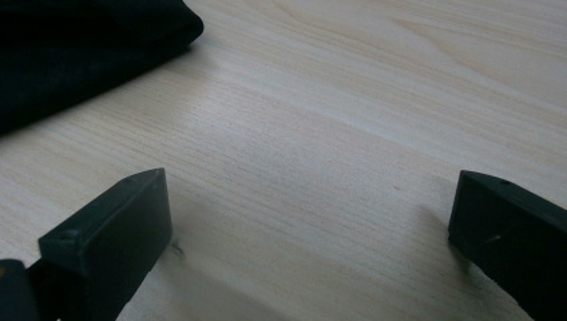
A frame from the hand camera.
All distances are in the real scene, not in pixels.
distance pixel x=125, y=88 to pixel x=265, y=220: 85 mm
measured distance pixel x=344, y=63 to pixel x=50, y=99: 125 mm
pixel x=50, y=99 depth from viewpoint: 118 mm
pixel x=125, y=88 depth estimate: 125 mm
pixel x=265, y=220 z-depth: 100 mm
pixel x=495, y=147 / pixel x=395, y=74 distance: 50 mm
